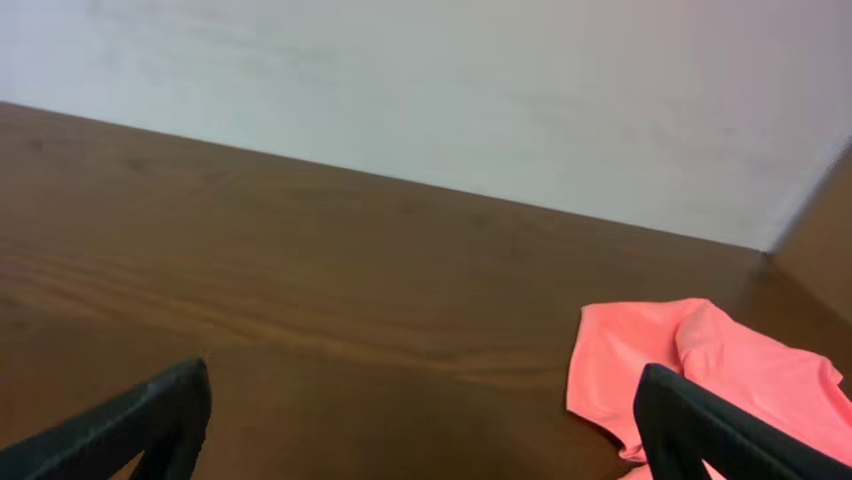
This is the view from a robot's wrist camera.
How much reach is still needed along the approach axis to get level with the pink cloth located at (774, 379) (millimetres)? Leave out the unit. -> 223
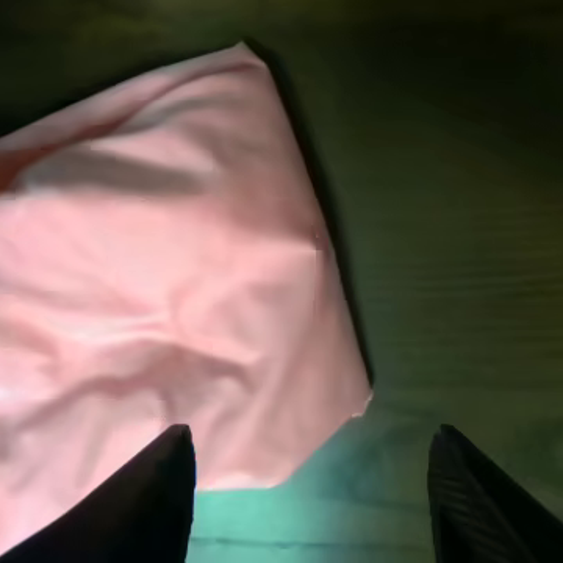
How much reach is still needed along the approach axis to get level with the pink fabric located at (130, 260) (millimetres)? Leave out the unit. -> 117
